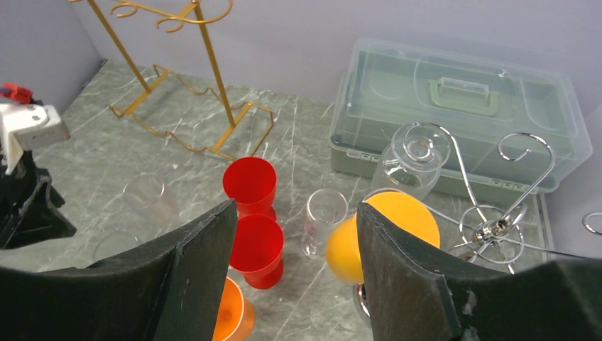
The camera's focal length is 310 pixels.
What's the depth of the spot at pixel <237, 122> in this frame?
28.0 inches

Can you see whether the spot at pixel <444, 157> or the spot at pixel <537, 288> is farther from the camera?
the spot at pixel <444, 157>

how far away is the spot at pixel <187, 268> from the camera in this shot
3.5 inches

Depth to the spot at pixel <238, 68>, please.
30.1 inches

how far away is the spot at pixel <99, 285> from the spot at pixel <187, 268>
1.5 inches

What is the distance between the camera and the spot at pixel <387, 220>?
4.6 inches

